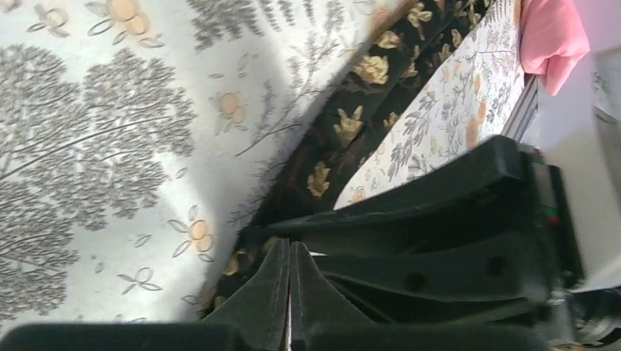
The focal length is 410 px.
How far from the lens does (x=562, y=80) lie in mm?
633

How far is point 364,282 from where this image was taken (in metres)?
0.168

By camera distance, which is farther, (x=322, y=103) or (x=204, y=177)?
(x=322, y=103)

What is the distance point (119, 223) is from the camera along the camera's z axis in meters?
0.155

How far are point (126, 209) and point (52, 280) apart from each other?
0.036m

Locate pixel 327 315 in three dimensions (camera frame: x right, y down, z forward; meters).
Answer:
(0.003, 0.028, 0.079)

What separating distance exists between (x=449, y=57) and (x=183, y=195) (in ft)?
1.029

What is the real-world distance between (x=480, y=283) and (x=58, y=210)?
0.149m

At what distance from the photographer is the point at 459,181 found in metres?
0.164

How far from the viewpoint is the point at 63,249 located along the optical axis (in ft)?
0.456

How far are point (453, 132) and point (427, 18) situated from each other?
0.142m

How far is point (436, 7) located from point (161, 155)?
0.870 ft

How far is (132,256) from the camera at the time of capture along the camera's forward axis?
16.0cm

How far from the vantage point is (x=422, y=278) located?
15.9 centimetres

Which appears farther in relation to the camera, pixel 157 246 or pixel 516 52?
pixel 516 52

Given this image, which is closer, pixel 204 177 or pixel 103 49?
pixel 103 49

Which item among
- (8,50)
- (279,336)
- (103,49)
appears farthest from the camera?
(103,49)

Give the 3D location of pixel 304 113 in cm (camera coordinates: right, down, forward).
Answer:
(-0.4, -3.5, 23.5)

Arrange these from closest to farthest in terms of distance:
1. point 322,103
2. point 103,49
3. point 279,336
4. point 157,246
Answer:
1. point 279,336
2. point 103,49
3. point 157,246
4. point 322,103

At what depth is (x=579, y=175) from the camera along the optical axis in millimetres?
151

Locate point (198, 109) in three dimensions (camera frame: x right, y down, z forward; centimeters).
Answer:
(-5.0, -2.9, 17.9)

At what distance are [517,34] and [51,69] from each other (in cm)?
60.1

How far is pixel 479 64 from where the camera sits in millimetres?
462
